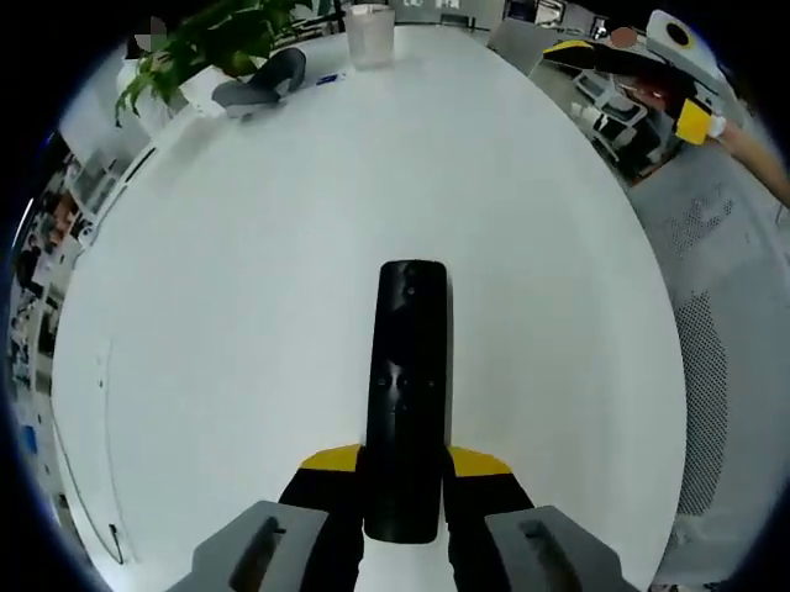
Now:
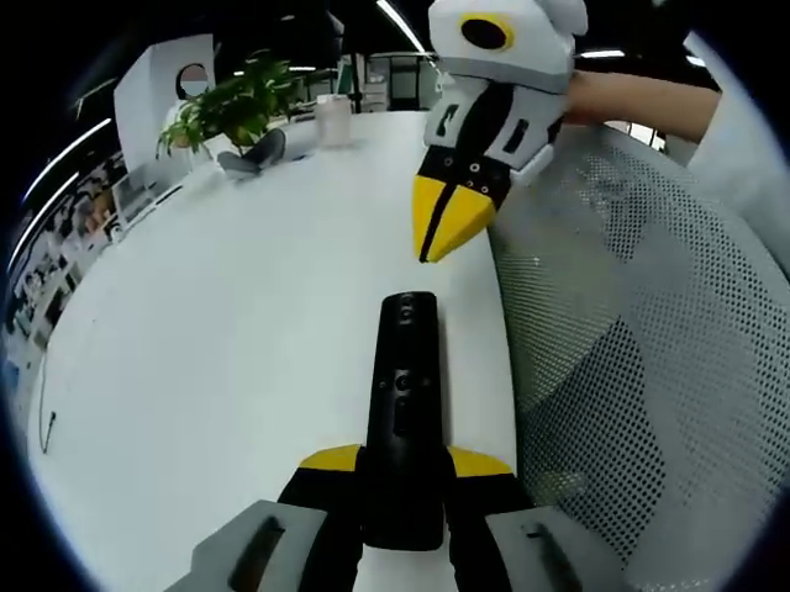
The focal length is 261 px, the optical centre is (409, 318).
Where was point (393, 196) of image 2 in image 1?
[530, 148]
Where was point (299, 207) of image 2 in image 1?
[411, 151]
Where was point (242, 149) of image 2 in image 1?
[242, 79]
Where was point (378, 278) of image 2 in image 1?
[599, 284]
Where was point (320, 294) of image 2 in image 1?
[560, 312]
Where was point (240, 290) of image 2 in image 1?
hidden
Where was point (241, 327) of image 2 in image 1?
[480, 384]
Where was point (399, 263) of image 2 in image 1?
[605, 261]
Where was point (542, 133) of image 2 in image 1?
moved
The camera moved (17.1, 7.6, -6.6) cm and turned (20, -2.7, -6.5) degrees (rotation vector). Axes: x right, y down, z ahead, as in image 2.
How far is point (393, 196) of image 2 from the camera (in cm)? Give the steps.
Same point in image 1: (530, 148)
Lens distortion: too large to triangulate
Estimated depth ≈ 31.0 cm
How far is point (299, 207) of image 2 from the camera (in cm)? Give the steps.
Same point in image 1: (411, 151)
Lens distortion: too large to triangulate
Estimated depth ≈ 30.2 cm
